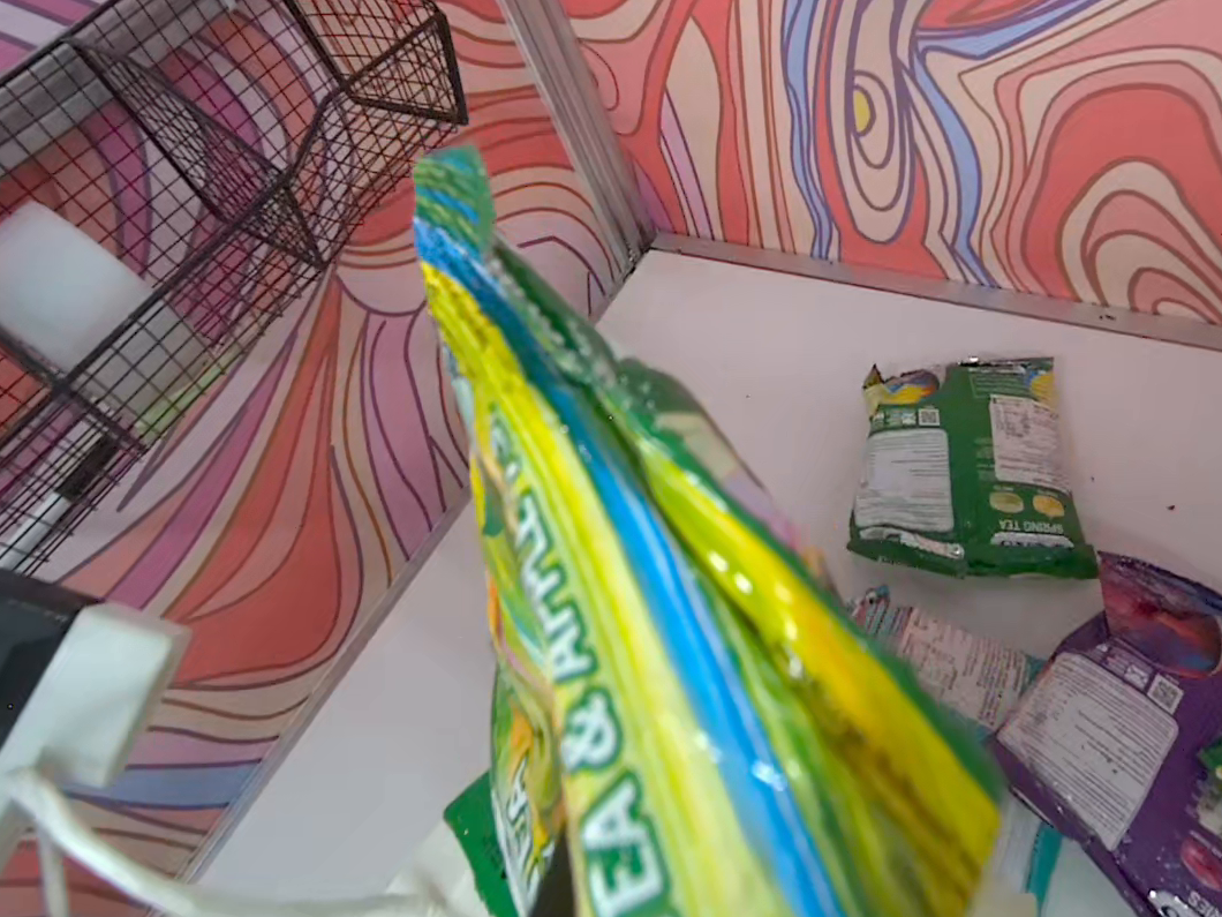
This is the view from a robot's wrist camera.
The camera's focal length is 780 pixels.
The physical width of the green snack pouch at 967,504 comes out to 12.1 centimetres.
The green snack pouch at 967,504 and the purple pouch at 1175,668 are 13.0 centimetres apart.
